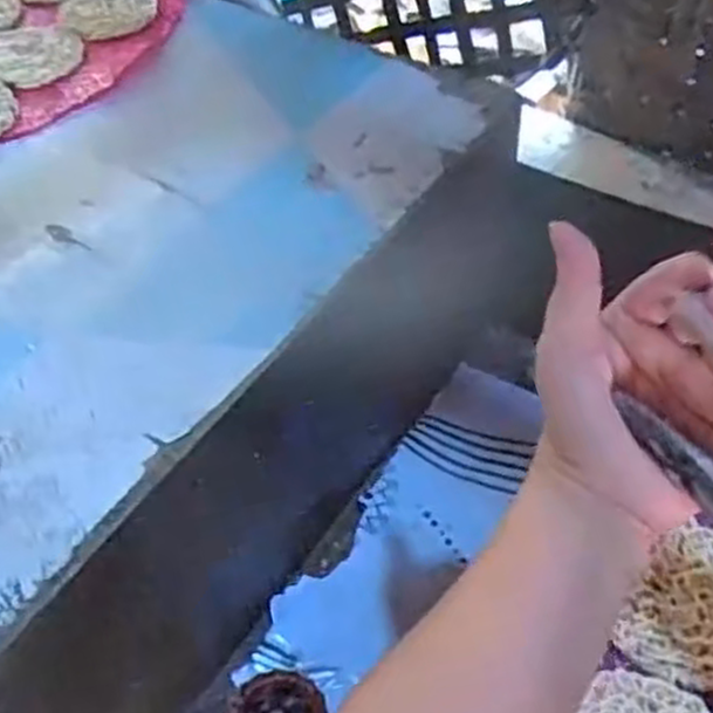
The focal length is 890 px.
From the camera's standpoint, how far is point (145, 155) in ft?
1.99

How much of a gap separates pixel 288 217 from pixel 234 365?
12.3cm

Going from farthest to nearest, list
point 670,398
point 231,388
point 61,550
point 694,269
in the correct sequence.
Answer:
point 231,388
point 61,550
point 670,398
point 694,269

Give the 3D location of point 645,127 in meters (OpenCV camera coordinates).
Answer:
(0.269, -0.214, 0.836)

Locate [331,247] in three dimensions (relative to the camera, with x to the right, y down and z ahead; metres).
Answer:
(-0.015, -0.067, 0.552)

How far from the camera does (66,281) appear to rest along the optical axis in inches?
21.07

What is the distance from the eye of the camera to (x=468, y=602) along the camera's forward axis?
0.34 metres

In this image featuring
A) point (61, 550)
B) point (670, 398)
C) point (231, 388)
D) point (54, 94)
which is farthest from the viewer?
point (54, 94)

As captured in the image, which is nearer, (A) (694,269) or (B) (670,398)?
(A) (694,269)

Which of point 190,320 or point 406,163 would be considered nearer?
point 190,320

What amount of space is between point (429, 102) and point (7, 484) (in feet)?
1.30

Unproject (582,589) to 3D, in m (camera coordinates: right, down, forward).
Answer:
(0.087, 0.089, 0.347)

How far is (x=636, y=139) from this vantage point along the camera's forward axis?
0.85 meters

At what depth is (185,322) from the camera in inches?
20.09

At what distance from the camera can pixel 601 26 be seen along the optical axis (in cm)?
79.9

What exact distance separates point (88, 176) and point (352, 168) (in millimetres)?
177

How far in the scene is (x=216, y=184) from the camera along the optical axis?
588 millimetres

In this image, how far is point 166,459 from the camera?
1.471 ft

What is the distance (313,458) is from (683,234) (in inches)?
12.75

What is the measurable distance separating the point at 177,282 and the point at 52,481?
5.83 inches

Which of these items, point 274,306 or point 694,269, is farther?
point 274,306

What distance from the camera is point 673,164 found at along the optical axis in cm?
82.2

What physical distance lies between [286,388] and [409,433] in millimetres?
115
